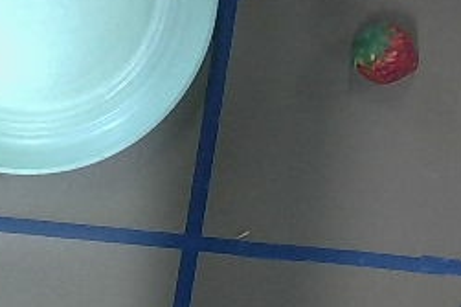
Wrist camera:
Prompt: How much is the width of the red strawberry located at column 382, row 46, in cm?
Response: Around 3.2 cm.

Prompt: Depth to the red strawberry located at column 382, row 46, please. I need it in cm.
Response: Around 44.1 cm.

